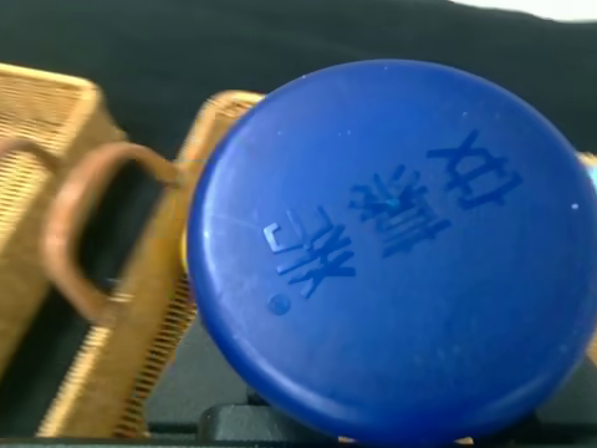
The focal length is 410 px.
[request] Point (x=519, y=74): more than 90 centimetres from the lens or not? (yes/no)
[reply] No.
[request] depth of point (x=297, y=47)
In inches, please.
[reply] 18.5 inches.
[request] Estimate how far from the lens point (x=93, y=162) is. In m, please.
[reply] 0.250 metres.
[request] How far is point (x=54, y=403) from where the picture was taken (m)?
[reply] 0.300 metres.
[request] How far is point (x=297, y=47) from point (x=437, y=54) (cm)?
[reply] 16.2 centimetres.
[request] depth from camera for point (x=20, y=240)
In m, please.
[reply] 0.312 metres.
